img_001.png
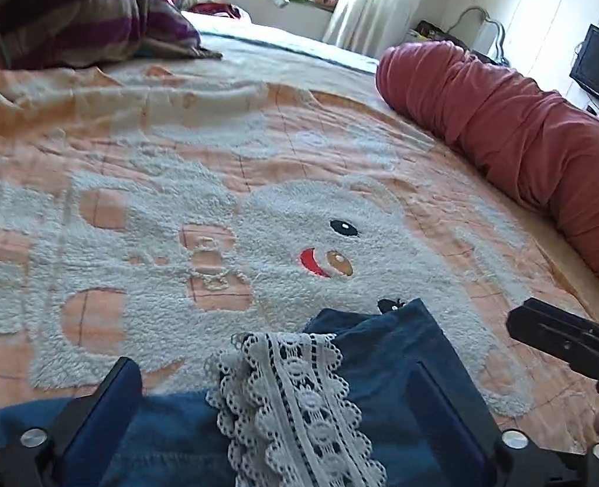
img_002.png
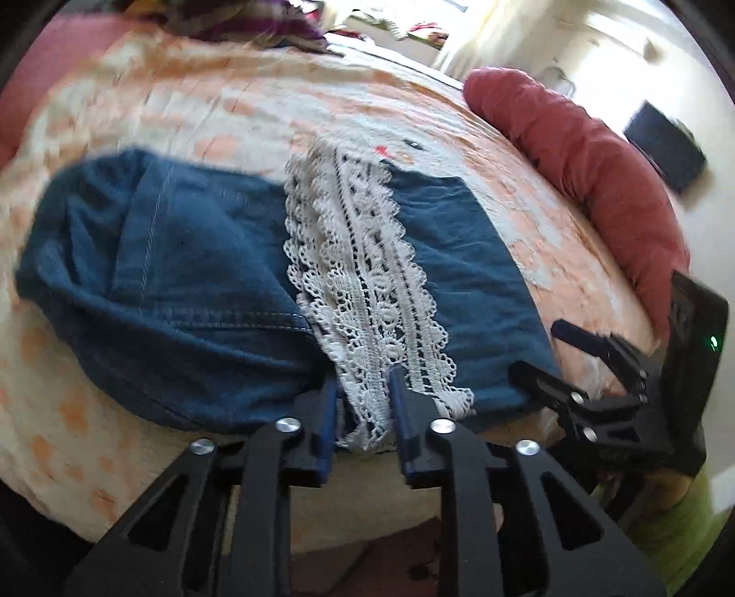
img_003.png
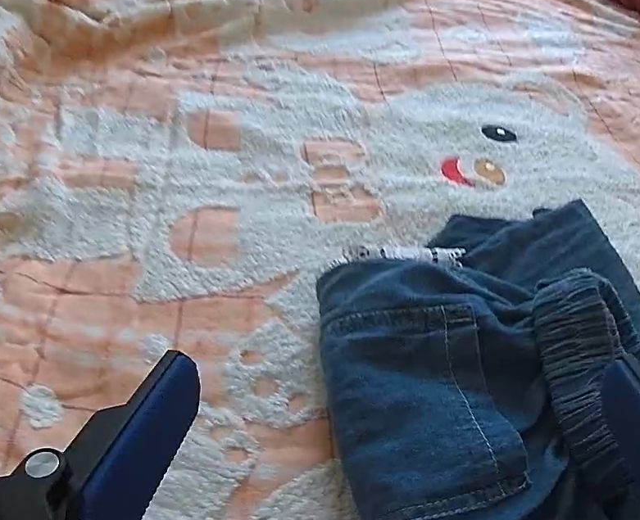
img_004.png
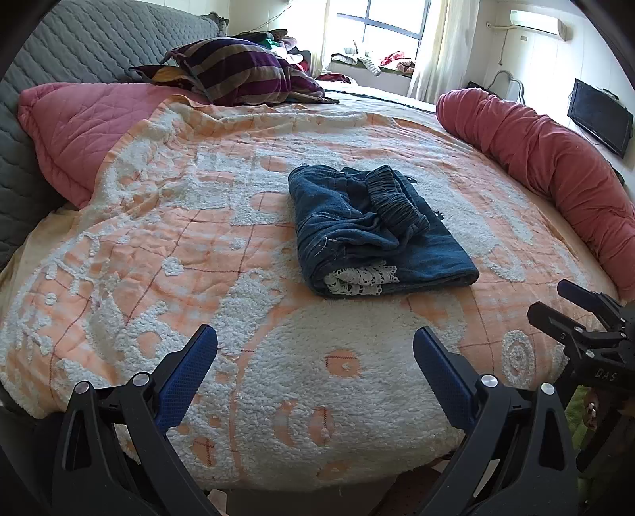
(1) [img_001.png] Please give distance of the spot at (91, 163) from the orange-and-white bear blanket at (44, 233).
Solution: 11.9 centimeters
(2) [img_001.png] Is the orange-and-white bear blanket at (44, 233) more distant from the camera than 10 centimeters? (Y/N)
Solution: Y
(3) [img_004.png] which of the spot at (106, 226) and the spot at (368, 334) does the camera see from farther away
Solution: That's the spot at (106, 226).
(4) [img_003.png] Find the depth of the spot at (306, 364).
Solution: The camera is 25.2 centimeters from the spot at (306, 364).
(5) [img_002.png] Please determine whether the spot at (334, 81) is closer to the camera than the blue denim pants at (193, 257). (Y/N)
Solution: N
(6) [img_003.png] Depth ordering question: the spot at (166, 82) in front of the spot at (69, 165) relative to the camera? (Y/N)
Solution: N
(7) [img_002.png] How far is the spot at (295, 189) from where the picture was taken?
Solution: Depth: 16.8 centimeters.
